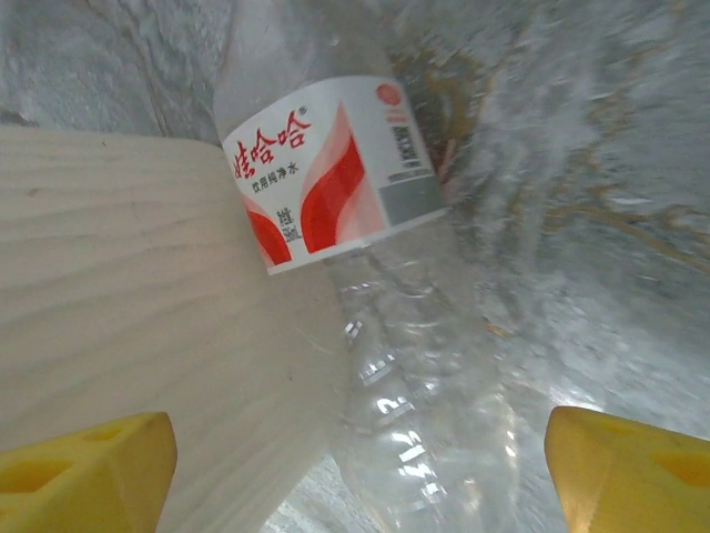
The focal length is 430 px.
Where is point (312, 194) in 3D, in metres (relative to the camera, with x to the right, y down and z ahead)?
(-0.013, -0.022, 0.130)

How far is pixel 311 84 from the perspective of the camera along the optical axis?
12.6 cm

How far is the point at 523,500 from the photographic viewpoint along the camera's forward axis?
0.607ft

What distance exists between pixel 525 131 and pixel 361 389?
139 millimetres

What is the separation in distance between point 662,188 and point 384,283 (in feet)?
0.357

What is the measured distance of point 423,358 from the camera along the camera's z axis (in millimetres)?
195

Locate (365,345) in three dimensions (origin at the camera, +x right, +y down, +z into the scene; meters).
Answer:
(0.004, 0.038, 0.211)

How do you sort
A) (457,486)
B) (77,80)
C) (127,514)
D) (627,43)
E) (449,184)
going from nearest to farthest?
(127,514) → (627,43) → (449,184) → (457,486) → (77,80)

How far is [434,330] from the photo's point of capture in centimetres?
18.9

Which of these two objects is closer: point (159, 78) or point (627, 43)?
point (627, 43)

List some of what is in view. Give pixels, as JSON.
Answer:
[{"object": "clear plastic bottle", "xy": [334, 167]}]

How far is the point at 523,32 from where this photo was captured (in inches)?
5.64

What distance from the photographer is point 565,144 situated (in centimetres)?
14.5

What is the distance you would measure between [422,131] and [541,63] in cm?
4.7

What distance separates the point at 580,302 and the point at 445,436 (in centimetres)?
8.8

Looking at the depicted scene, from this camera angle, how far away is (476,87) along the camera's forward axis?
0.155 m

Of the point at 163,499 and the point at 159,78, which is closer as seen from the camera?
the point at 163,499

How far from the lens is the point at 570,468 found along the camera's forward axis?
0.084 m
